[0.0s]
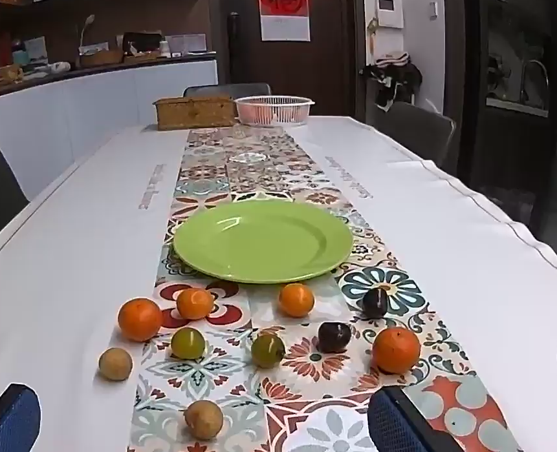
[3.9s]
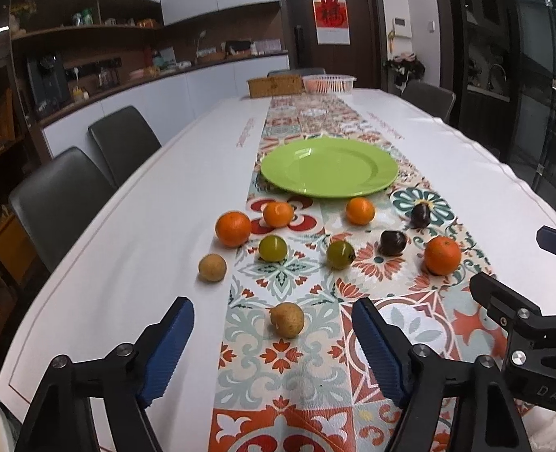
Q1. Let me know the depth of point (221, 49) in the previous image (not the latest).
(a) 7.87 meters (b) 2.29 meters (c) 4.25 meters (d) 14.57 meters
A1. b

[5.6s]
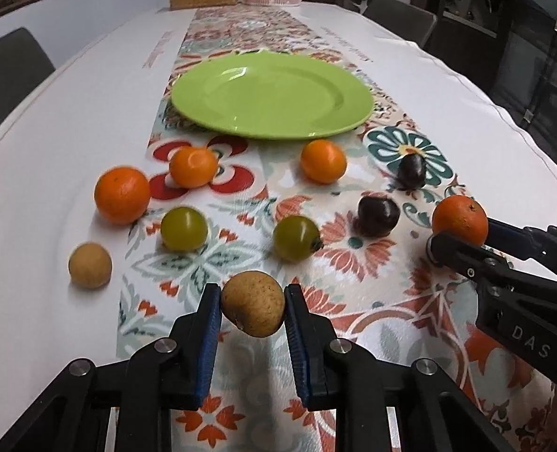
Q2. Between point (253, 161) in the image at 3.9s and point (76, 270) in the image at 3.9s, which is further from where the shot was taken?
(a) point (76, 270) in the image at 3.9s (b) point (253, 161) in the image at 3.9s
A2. b

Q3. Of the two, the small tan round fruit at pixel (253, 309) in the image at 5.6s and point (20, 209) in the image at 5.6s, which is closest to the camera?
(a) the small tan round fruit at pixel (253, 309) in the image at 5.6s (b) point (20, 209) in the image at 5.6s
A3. a

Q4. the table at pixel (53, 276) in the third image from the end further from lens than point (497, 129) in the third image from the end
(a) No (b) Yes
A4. a

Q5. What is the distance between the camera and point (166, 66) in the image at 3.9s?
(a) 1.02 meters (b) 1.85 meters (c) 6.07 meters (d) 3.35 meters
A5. b

